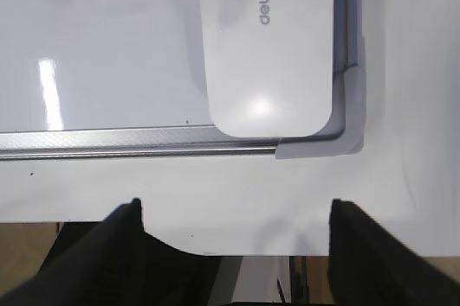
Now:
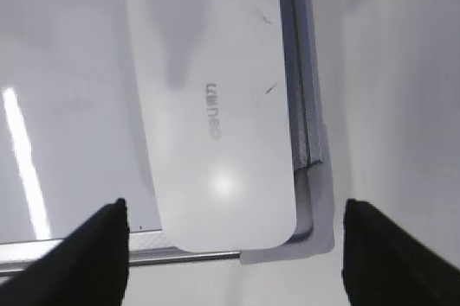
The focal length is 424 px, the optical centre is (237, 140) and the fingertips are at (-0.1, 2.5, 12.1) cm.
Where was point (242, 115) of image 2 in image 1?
[291, 3]
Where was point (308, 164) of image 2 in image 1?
[346, 67]
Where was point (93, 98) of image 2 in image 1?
out of view
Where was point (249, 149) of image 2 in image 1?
[294, 37]
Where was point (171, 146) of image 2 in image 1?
[224, 30]
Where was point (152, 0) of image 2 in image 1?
out of view
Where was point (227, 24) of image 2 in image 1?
out of view
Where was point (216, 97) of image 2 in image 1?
out of view
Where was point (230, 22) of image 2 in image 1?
out of view
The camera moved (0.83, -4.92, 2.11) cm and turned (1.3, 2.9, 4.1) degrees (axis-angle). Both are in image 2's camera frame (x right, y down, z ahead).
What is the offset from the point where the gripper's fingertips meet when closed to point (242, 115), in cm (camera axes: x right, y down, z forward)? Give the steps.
Same point in image 1: (291, 3)
Lens distortion: small
Without the rotation = (291, 3) rotated by (-1.3, -2.9, -4.1) degrees = (260, 11)
Shift in y = 11 - 115 = -104 px
Pixels from centre = 11 - 140 = -129 px
Depth = (focal length × move down - pixels from centre × move ahead) / shift = (424 × (-4.92) - (-129) × 2.11) / (-104) = (-2086.08 - (-272.19)) / (-104) = -1813.89 / (-104) = 17.4 cm
Right of the camera = (x - centre x) × depth / focal length = (242 - 237) × 17.4 / 424 = 0.2 cm
Down from the camera = (y - centre y) × depth / focal length = (115 - 140) × 17.4 / 424 = -1.0 cm
From the fingertips = (right, down, depth) - fingertips = (0.2, -1.0, 17.4) - (-0.1, 2.5, 12.1) = (0.3, -3.5, 5.3) cm
Is that point where the fingertips would close? no
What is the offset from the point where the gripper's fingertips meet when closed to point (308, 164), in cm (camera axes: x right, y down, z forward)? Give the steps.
Same point in image 1: (346, 67)
Lens distortion: small
Without the rotation = (346, 67) rotated by (-1.3, -2.9, -4.1) degrees = (318, 71)
Shift in y = 71 - 164 = -93 px
Pixels from centre = 71 - 140 = -69 px
Depth = (focal length × move down - pixels from centre × move ahead) / shift = (424 × (-4.92) - (-69) × 2.11) / (-93) = (-2086.08 - (-145.59)) / (-93) = -1940.49 / (-93) = 20.9 cm
Right of the camera = (x - centre x) × depth / focal length = (308 - 237) × 20.9 / 424 = 3.5 cm
Down from the camera = (y - centre y) × depth / focal length = (164 - 140) × 20.9 / 424 = 1.2 cm
From the fingertips = (right, down, depth) - fingertips = (3.5, 1.2, 20.9) - (-0.1, 2.5, 12.1) = (3.6, -1.3, 8.8) cm
Is that point where the fingertips would close? no
